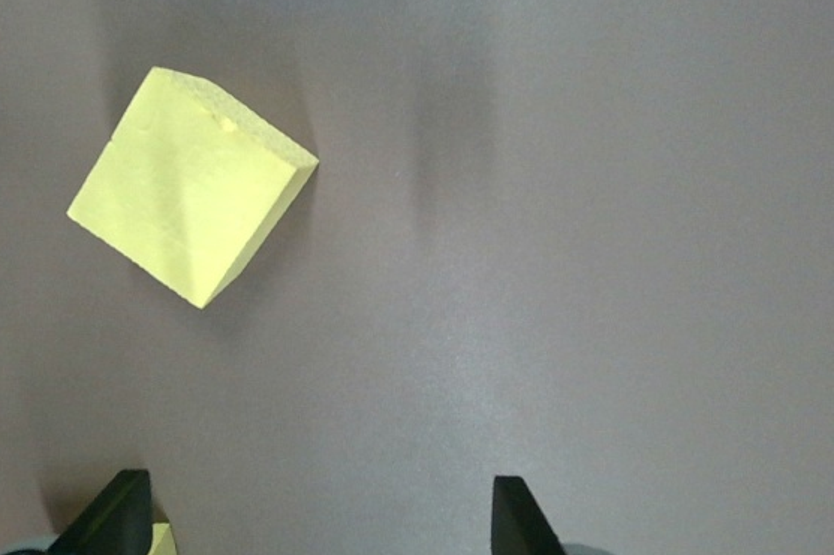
| TCP centering move for the loose yellow block at (190, 184) | 4.8 centimeters to the left and 9.4 centimeters up |
| range to the loose yellow block at (190, 184) | 20.2 centimeters |
